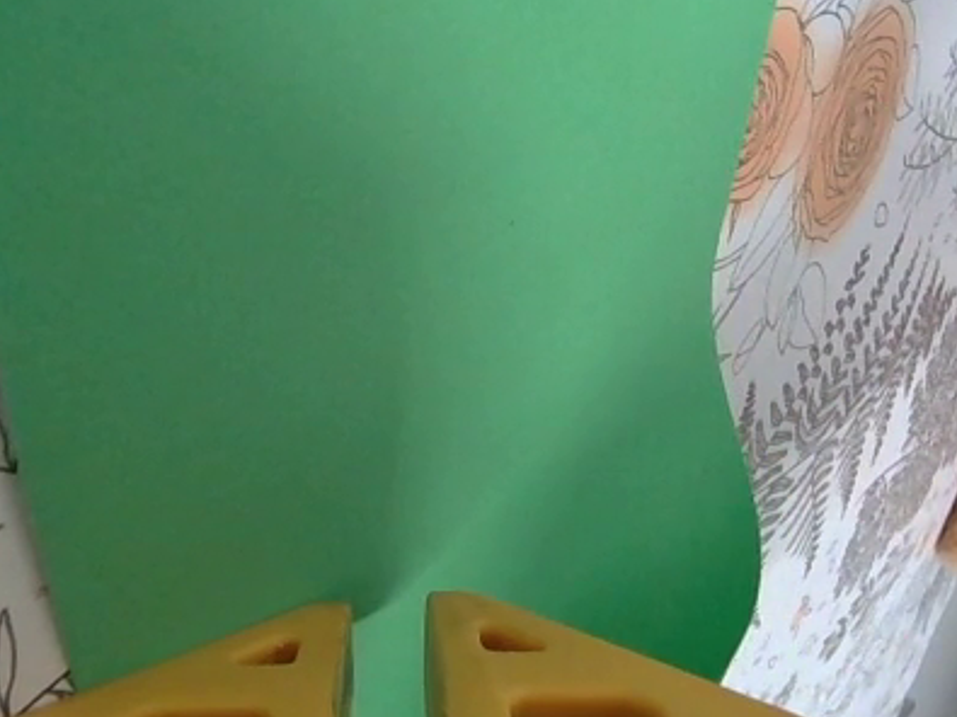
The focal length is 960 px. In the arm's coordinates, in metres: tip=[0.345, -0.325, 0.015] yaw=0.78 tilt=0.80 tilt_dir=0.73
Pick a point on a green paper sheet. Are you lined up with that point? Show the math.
Green paper sheet: pixel (340, 30)
Spot straight below the gripper: (362, 626)
Gap right in the image: about -0.001 m
Gap up in the image: about 0.059 m
Image right, in the arm's axes = (cos(yaw), sin(yaw)) = (cos(0.78), sin(0.78)) = (0.711, 0.703)
Image up, in the arm's axes = (-sin(yaw), cos(yaw)) = (-0.703, 0.711)
Move = gap right * image right + gap up * image up = -0.001 * (0.711, 0.703) + 0.059 * (-0.703, 0.711) = (-0.042, 0.041) m
New position = tip + move = (0.345, -0.325) + (-0.042, 0.041) = (0.303, -0.284) m
Length of the move = sqrt((-0.042)^2 + 0.041^2) = 0.059 m
Lined up (within 0.02 m)? 0.059 >= 0.02, so no
